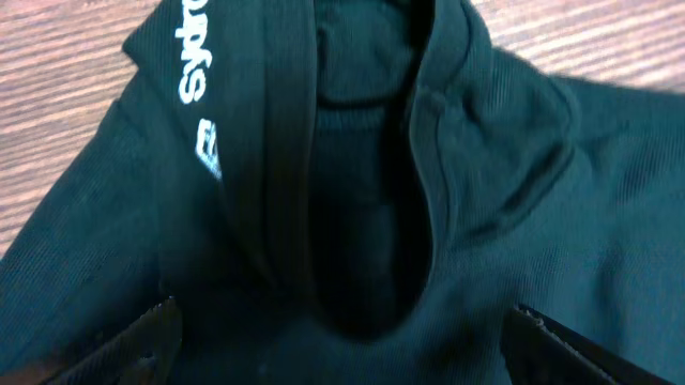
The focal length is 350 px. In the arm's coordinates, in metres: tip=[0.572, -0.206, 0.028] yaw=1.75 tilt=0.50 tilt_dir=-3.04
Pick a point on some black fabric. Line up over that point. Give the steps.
Black fabric: at (507, 166)
Going straight down, the gripper lands at: (339, 304)
Gap right in the picture ≈ 0.052 m
Gap up in the picture ≈ 0.044 m
Picture right, in the arm's axes = (cos(yaw), sin(yaw)) = (cos(1.75), sin(1.75)) = (-0.178, 0.984)
Picture up, in the arm's axes = (-sin(yaw), cos(yaw)) = (-0.984, -0.178)
Move = gap right × picture right + gap up × picture up = 0.052 × (-0.178, 0.984) + 0.044 × (-0.984, -0.178) = (-0.053, 0.043) m
New position = tip + move = (0.572, -0.206) + (-0.053, 0.043) = (0.519, -0.163) m
Distance to move = √((-0.053)² + 0.043²) = 0.068 m
Lined up already (within 0.02 m)? 0.068 ≥ 0.02, so no
